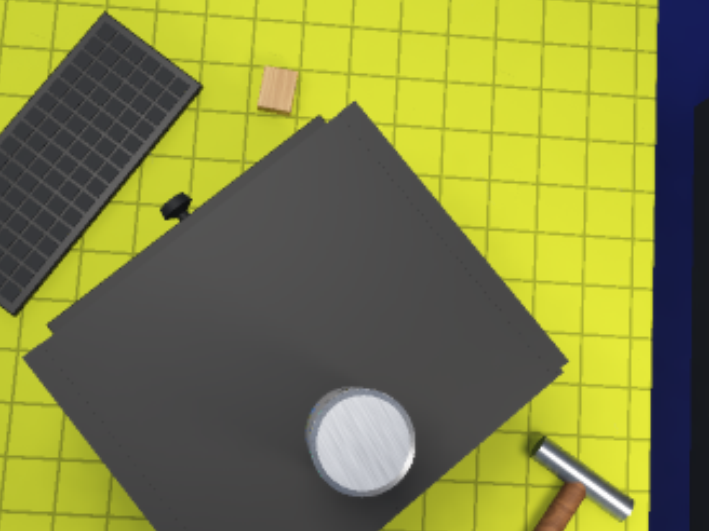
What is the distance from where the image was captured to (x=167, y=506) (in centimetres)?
79.3

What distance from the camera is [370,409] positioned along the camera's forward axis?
0.69 m

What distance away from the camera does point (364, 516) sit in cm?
80.1

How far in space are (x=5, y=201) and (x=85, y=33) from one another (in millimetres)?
192

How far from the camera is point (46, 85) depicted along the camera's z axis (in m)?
1.12

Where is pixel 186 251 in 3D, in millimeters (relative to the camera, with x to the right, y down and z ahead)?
(-124, -11, 811)

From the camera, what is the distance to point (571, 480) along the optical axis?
1.10 m

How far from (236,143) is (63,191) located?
18.1 centimetres

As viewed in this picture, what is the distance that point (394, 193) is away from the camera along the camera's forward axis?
82.6cm

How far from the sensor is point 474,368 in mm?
817

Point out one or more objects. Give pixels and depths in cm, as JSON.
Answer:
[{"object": "block", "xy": [277, 91], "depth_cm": 112.7}, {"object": "keyboard", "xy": [57, 165], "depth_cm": 110.8}, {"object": "can", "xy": [359, 441], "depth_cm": 68.5}]

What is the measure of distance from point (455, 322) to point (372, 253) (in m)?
0.08

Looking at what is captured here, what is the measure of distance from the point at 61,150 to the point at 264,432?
17.94 inches

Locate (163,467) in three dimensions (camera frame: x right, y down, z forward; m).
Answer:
(-0.137, 0.144, 0.795)

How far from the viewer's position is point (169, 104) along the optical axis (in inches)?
44.15
